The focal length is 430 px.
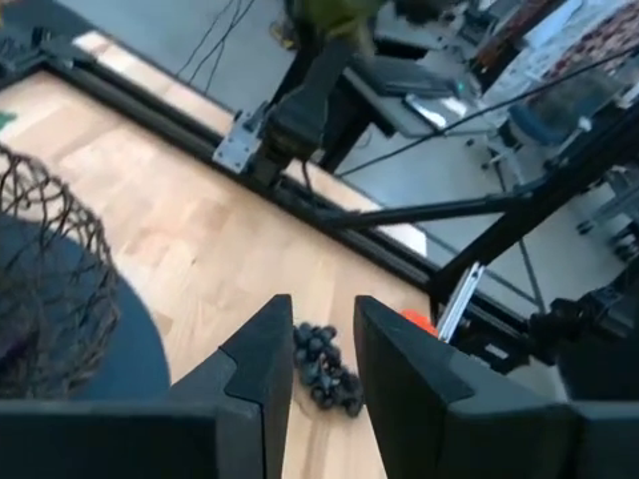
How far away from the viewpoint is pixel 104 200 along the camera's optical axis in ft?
1.71

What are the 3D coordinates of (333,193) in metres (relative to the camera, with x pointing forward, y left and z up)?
(0.815, -0.024, 0.086)

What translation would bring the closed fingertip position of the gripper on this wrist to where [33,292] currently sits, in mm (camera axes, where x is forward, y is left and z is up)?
(272, 269, -29)

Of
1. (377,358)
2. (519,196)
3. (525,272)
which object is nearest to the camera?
(377,358)

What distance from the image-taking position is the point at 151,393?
400 millimetres

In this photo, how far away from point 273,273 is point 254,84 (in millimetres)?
2495

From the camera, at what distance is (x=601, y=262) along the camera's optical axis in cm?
423.9

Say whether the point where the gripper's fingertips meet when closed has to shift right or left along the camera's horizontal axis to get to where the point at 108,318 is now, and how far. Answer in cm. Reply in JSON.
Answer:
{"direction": "left", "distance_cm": 16.0}

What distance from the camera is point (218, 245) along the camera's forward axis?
57.7 centimetres

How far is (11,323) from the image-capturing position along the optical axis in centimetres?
36.0

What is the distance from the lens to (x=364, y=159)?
3063mm

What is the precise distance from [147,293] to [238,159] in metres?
0.30

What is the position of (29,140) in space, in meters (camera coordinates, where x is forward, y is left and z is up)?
(0.511, 0.365, 0.125)

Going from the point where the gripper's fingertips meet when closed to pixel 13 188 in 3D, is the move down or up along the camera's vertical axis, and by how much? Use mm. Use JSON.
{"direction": "up", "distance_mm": 68}

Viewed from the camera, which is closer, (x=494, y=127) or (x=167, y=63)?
(x=167, y=63)

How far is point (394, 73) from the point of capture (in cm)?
124.7

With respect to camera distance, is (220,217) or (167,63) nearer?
(220,217)

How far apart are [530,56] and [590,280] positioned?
2.52 m

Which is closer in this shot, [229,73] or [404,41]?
[404,41]

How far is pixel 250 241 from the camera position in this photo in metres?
0.62

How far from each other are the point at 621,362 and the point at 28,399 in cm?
277.5

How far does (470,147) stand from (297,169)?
4230 millimetres

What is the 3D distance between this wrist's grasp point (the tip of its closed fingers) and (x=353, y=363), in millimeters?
490

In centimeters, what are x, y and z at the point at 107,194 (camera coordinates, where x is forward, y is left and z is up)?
(52.6, 27.0, 5.7)

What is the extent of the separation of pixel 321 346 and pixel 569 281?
361.7cm

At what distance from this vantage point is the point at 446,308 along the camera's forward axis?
73.0 cm

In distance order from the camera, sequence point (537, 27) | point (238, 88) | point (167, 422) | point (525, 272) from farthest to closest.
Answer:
1. point (537, 27)
2. point (525, 272)
3. point (238, 88)
4. point (167, 422)
